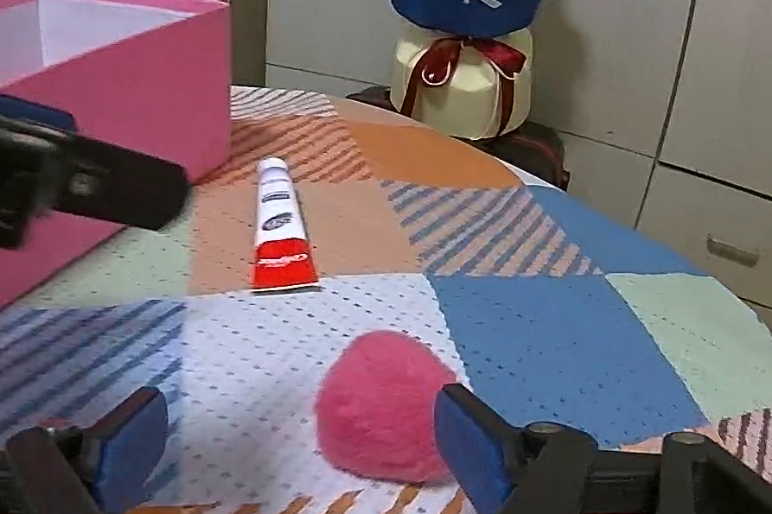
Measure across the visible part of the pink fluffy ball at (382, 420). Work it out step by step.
True size ≈ 5.5 cm
Endpoints: (378, 478), (390, 331)
Size in pixels = √((390 − 378)² + (478 − 331)²) = 147 px
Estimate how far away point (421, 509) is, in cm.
22.2
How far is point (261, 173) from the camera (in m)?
0.40
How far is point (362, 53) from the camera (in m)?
1.06
